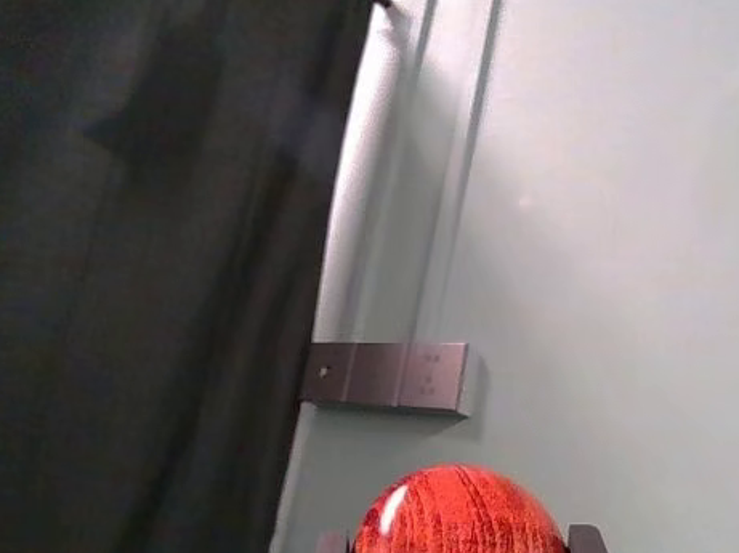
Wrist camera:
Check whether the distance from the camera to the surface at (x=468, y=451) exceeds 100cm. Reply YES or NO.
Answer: NO
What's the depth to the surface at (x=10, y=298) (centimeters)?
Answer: Roughly 74.2cm.
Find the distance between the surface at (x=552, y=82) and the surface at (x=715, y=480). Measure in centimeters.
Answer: 55.4cm
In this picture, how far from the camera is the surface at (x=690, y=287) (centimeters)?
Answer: 65.1cm from the camera.
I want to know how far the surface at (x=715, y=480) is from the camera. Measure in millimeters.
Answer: Close to 569mm.
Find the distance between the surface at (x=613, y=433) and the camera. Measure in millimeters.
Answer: It's about 645mm away.
